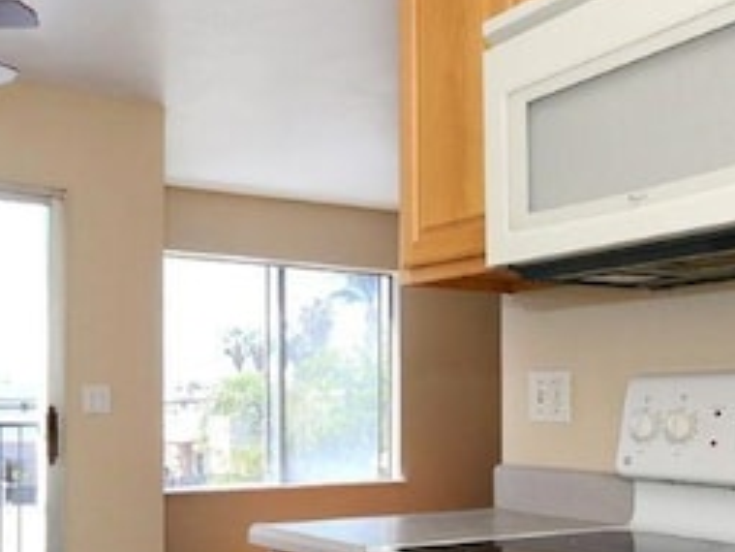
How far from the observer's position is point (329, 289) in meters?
6.29

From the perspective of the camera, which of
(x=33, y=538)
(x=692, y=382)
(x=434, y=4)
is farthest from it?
(x=33, y=538)

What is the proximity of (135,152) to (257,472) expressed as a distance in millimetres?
2455

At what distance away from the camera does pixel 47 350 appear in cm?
394

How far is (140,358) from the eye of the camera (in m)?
4.05

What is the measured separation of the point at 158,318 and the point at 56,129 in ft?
2.72

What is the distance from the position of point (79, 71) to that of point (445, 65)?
2.32 meters

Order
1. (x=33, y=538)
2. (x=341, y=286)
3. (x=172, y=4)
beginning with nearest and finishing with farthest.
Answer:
(x=172, y=4), (x=33, y=538), (x=341, y=286)

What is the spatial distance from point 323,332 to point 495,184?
15.3 ft

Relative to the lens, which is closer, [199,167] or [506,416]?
[506,416]

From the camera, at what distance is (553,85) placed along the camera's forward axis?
1.51 meters

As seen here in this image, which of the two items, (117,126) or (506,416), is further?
(117,126)

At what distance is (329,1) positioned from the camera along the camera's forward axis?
10.3 feet

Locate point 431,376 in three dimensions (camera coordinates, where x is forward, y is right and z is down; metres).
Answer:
(6.54, 0.44, 0.69)

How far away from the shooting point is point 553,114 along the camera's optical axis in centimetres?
153

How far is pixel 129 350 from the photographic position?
4030 millimetres

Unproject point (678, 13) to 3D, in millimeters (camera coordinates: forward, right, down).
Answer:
(1314, 409, -339)

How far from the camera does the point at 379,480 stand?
6279 mm

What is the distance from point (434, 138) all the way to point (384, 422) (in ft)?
15.3

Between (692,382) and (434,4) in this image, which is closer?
(692,382)

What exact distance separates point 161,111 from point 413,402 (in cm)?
290

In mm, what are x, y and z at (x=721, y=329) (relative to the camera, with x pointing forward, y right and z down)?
(1654, 611, 95)

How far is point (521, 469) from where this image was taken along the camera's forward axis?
1998 millimetres
